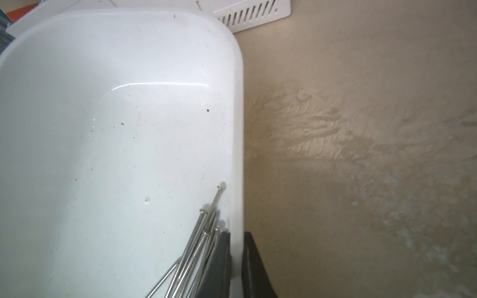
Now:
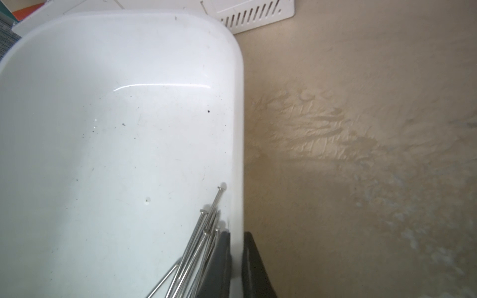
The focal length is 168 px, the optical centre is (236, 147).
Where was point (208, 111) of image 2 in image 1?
[207, 110]
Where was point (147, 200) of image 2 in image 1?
[146, 199]
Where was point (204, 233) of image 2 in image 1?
[204, 233]
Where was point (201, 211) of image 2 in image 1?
[201, 210]
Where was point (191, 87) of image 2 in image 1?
[187, 87]
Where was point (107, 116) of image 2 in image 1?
[103, 117]
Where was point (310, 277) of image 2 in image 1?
[307, 276]
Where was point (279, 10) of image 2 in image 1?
[276, 10]
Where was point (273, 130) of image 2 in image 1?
[270, 131]
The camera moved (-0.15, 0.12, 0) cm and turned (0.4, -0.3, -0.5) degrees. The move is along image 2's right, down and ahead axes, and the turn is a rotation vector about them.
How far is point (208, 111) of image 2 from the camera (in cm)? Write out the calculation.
Match in image 1: (207, 110)
Lens distortion: small
Without the rotation = (207, 110) rotated by (-0.4, 0.3, 0.5) degrees = (208, 111)
Parallax in x = 208 − 208 = 0 px, too small to triangulate
Estimated depth ≈ 15.6 cm
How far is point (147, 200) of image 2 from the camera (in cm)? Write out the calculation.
Match in image 1: (146, 199)
Lens distortion: small
Without the rotation = (146, 199) rotated by (-0.4, 0.3, 0.5) degrees = (146, 199)
Parallax in x = 146 − 147 = -1 px, too small to triangulate
Estimated depth ≈ 14.1 cm
